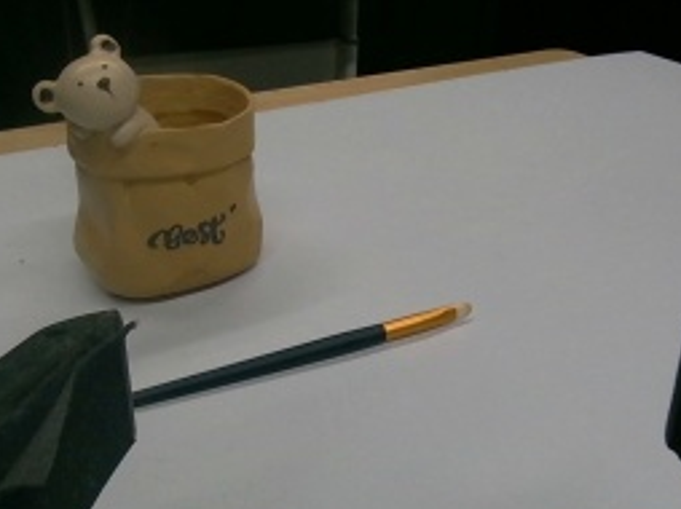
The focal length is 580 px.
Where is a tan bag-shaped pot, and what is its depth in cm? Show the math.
Pixel: (164, 186)
Endpoints: (79, 182), (254, 132)
Apparent size = sqrt((254 - 79)^2 + (182 - 132)^2) = 182 px
Real size ≈ 9.9 cm
Distance = focal length * real size / apparent size = 580 * 9.9 / 182 = 31.5 cm
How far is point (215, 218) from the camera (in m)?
0.33
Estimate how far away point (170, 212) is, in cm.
31.8
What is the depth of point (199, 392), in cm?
29.7
